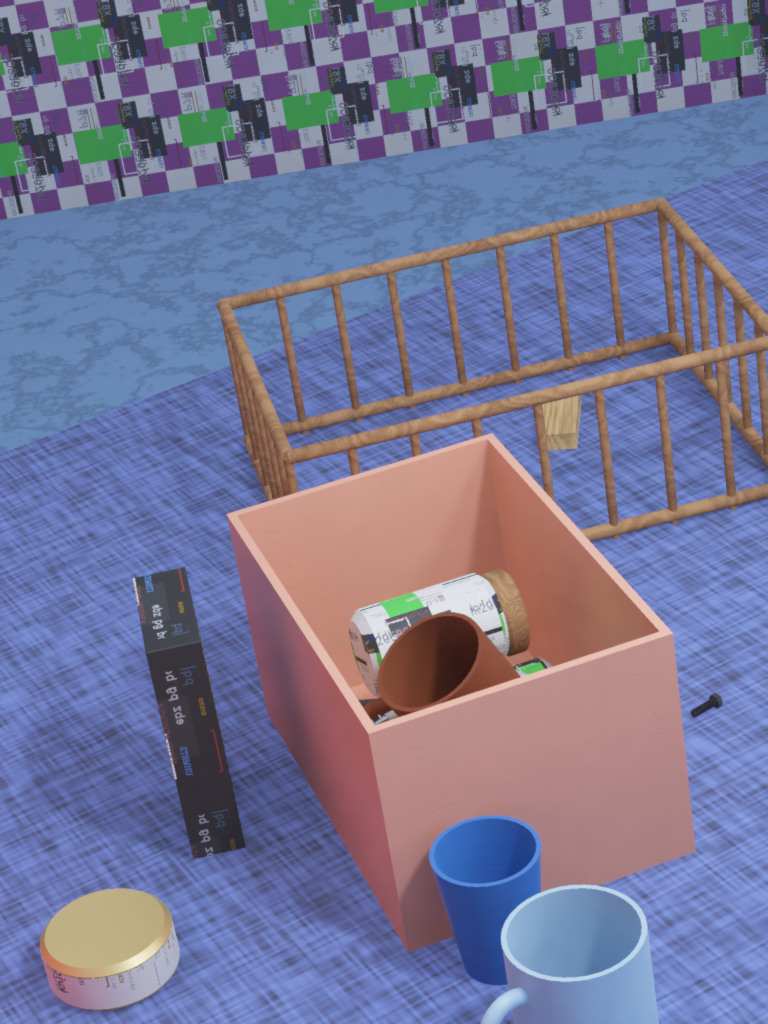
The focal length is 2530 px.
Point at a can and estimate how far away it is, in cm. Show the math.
Position in the image: (109, 949)
Opposite edges: (45, 967), (174, 932)
Size in pixels = sqrt((174 - 45)**2 + (967 - 932)**2) = 134 px
Actual size ~ 8.3 cm
Distance from the camera = focal length * actual size / size in pixels = 2530 * 8.3 / 134 = 156.7 cm
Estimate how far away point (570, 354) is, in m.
2.22
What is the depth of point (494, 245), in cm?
215.4
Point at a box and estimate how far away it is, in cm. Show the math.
Position in the image: (188, 712)
Opposite edges: (157, 573), (218, 853)
Size in pixels = sqrt((218 - 157)**2 + (853 - 573)**2) = 287 px
Actual size ~ 19.3 cm
Distance from the camera = focal length * actual size / size in pixels = 2530 * 19.3 / 287 = 170.1 cm
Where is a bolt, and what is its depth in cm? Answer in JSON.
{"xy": [707, 705], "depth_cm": 175.9}
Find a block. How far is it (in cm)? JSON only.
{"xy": [562, 423], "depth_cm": 211.8}
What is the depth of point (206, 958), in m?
1.61
